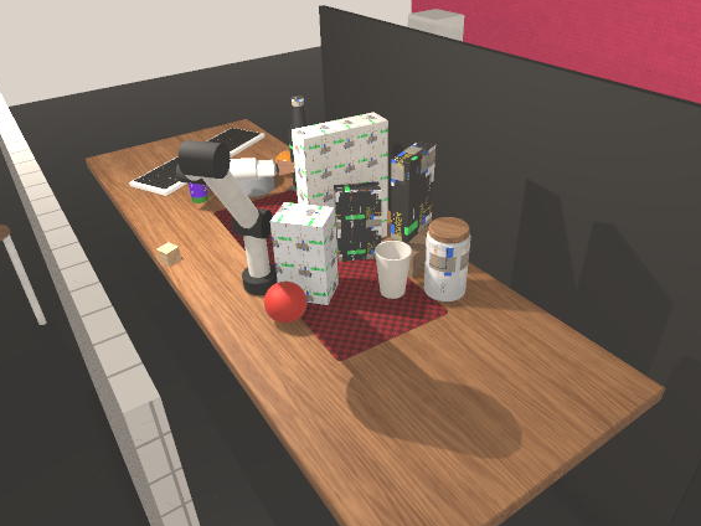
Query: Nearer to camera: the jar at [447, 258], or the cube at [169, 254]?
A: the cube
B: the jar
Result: B: the jar
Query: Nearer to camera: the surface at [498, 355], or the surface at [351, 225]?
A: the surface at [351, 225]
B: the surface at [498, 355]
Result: B: the surface at [498, 355]
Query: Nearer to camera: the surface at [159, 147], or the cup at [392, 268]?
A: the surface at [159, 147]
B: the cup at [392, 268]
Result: B: the cup at [392, 268]
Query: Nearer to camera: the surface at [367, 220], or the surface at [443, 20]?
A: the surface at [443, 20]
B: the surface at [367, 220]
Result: B: the surface at [367, 220]
